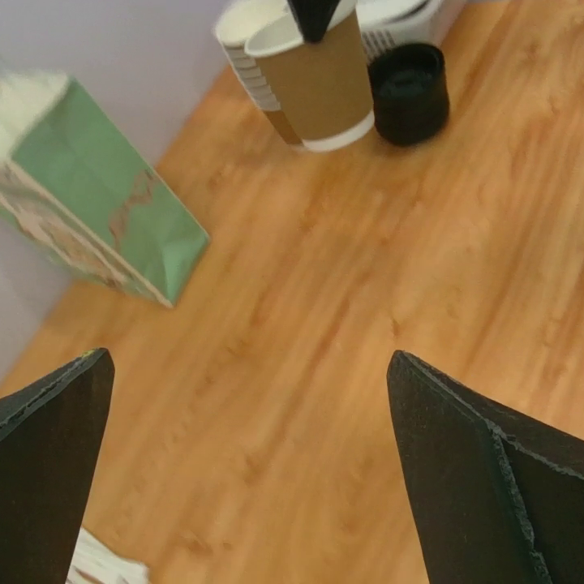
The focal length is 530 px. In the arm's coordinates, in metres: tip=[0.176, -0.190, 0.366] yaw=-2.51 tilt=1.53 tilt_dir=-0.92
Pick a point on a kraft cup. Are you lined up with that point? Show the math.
Kraft cup: at (314, 74)
Spot straight below the gripper: (481, 571)
Gap right in the picture: about 0.005 m (measured in the arm's xy plane; from this camera angle, the point appears left of the landing spot)
Gap up in the picture: about 0.271 m
Picture right, in the arm's axes = (cos(yaw), sin(yaw)) = (cos(-2.51), sin(-2.51)) = (-0.807, -0.590)
Picture up, in the arm's axes = (-sin(yaw), cos(yaw)) = (0.590, -0.807)
Move = gap right * picture right + gap up * picture up = 0.005 * (-0.807, -0.590) + 0.271 * (0.590, -0.807) = (0.156, -0.222) m
Target = tip + move = (0.176, -0.190) + (0.156, -0.222) = (0.332, -0.412) m
Distance to move = sqrt(0.156^2 + (-0.222)^2) = 0.271 m
Lined up (within 0.02 m)? 0.271 >= 0.02, so no
